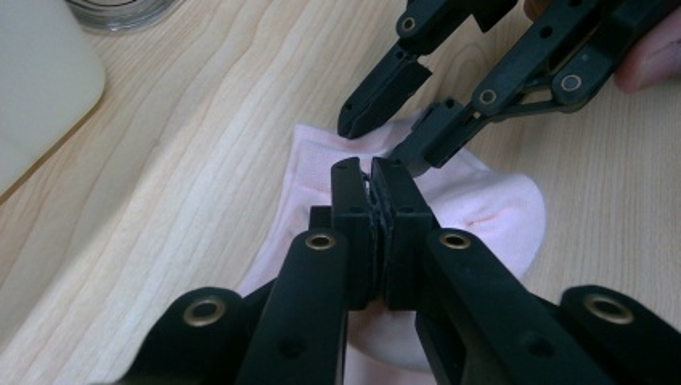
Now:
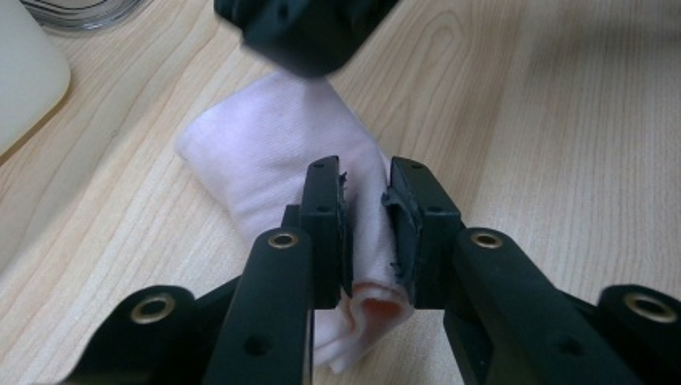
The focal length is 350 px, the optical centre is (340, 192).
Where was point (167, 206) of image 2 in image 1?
[215, 222]
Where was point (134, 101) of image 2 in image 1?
[172, 110]
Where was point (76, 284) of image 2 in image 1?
[128, 297]
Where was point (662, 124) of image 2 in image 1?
[657, 169]
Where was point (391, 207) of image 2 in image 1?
moved
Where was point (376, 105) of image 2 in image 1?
hidden
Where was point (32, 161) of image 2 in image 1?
[70, 167]
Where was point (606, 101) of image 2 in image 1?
[612, 145]
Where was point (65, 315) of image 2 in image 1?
[120, 328]
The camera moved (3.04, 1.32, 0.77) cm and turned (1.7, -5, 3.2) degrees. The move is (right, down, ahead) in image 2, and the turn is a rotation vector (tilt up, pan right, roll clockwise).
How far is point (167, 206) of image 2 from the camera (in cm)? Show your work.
Match in image 1: (215, 222)
Lens distortion: small
Corrected for the turn = (215, 222) rotated by (-1.7, 5, -3.2) degrees = (250, 237)
Disparity in x = 250 − 167 = 83 px
Pixels from centre = 250 − 340 = -90 px
Depth = (focal length × move right − pixels from centre × move ahead) ÷ disparity = (350 × 3.04 − (-90) × 0.77) ÷ 83 = (1064 − (-69.3)) ÷ 83 = 1133.3 ÷ 83 = 13.7 cm
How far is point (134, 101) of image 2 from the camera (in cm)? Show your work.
Match in image 1: (172, 110)
Lens distortion: small
Corrected for the turn = (172, 110) rotated by (-1.7, 5, -3.2) degrees = (205, 132)
Disparity in x = 205 − 134 = 71 px
Pixels from centre = 205 − 340 = -135 px
Depth = (focal length × move right − pixels from centre × move ahead) ÷ disparity = (350 × 3.04 − (-135) × 0.77) ÷ 71 = (1064 − (-103.95)) ÷ 71 = 1167.95 ÷ 71 = 16.4 cm
